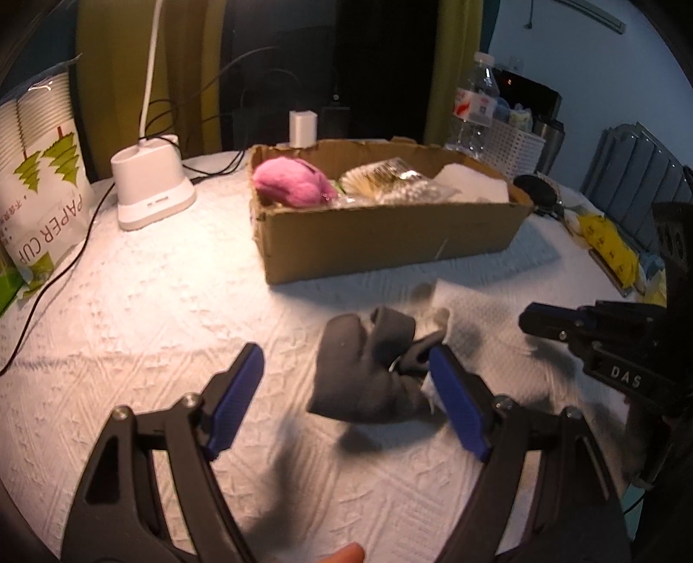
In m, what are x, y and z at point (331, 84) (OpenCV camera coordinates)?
(-0.040, -0.607, 0.663)

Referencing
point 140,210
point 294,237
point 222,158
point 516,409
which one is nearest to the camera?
point 516,409

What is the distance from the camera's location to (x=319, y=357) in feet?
0.418

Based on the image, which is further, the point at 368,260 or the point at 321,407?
the point at 368,260

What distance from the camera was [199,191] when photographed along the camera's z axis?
28.6 centimetres

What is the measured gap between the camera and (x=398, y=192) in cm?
20.2

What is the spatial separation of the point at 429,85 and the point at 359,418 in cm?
107.3

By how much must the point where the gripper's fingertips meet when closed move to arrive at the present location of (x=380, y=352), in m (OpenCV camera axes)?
(0.019, 0.002, 0.000)

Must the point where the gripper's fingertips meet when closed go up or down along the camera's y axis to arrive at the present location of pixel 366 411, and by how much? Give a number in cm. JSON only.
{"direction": "down", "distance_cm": 2.5}

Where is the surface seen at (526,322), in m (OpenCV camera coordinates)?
(0.132, 0.031, 0.158)

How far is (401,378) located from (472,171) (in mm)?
223

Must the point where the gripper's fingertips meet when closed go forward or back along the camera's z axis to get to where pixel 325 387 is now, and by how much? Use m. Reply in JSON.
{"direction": "back", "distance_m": 0.019}

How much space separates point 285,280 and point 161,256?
0.411 ft

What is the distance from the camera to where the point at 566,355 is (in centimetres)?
16.9

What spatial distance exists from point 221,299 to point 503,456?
0.615 feet

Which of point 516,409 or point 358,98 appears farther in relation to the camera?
point 358,98

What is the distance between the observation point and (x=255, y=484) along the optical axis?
0.099 m

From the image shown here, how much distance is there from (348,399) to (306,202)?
0.122 meters

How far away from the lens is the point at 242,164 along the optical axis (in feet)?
1.144

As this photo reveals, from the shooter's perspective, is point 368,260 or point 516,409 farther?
point 368,260

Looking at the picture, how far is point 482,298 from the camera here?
0.193m

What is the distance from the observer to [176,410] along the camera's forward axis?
0.065 metres

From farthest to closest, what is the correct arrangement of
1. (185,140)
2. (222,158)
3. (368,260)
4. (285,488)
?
(185,140)
(222,158)
(368,260)
(285,488)

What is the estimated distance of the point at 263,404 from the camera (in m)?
0.133

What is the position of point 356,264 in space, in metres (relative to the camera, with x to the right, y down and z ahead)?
(0.009, -0.012, 0.202)

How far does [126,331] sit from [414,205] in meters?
0.224

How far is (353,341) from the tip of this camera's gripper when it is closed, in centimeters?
0.6
